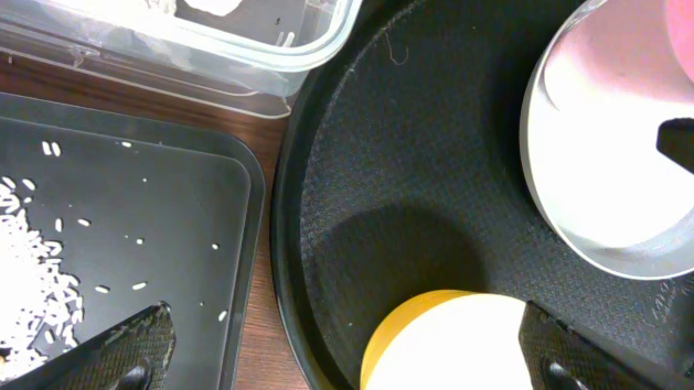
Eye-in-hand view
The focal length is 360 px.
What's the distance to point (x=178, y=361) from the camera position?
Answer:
19.6 centimetres.
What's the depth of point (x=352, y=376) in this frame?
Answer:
21.4 centimetres.
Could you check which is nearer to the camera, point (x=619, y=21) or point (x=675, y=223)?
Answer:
Point (x=619, y=21).
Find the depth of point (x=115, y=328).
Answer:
7.7 centimetres.
